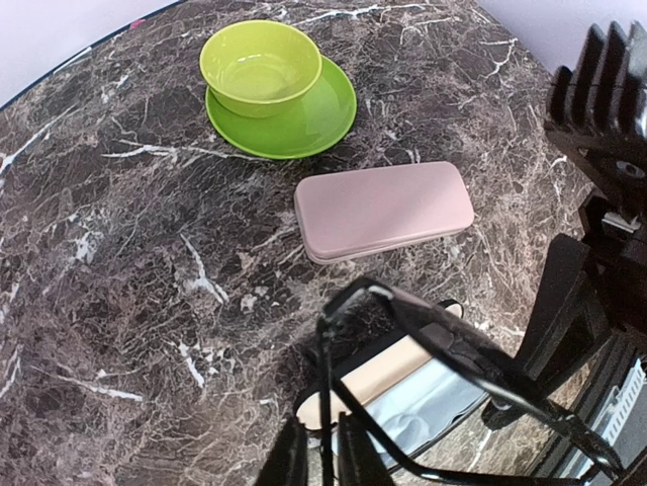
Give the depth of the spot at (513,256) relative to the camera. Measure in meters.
I'd say 0.336 m.
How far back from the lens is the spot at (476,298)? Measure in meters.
It's roughly 0.315 m from the lens.
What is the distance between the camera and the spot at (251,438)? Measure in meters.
Approximately 0.249 m.
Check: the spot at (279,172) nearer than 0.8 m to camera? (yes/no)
yes
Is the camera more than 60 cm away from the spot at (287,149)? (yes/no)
no
